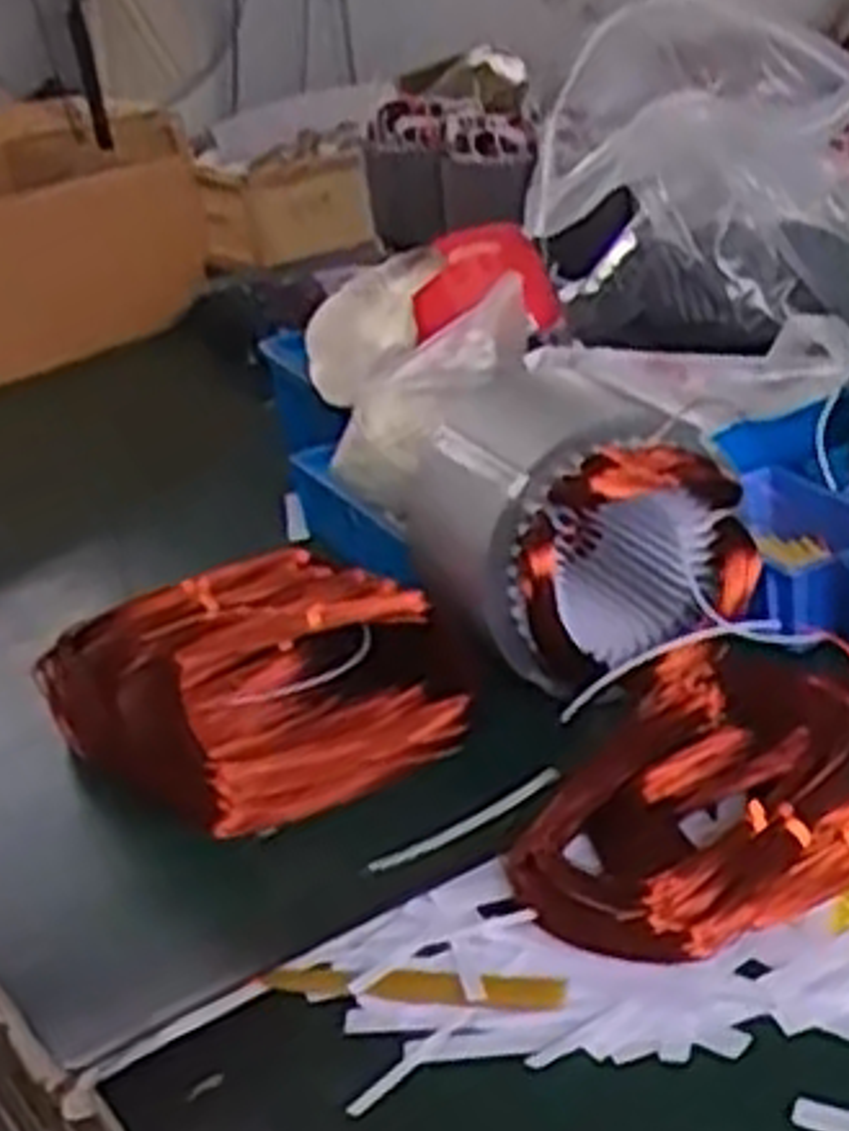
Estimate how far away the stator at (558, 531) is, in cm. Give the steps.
Opposite edges: (426, 585), (714, 450)
True size ≈ 16.8 cm
Size in the image = sqrt((714 - 426)^2 + (585 - 450)^2) = 318 px
Focal length ≈ 1480 px
Distance from the camera = focal length * true size / size in the image = 1480 * 16.8 / 318 = 78.2 cm
